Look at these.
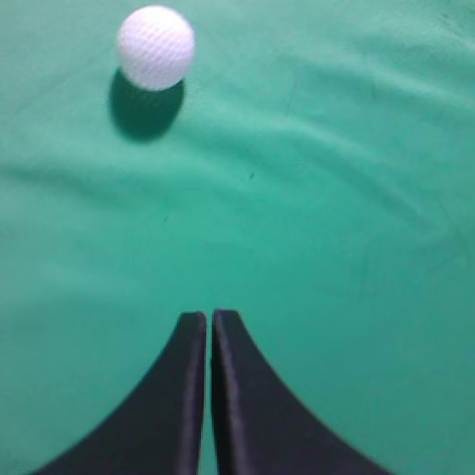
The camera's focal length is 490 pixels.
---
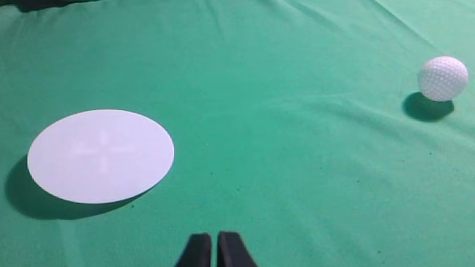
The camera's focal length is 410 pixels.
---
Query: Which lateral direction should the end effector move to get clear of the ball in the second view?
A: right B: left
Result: B
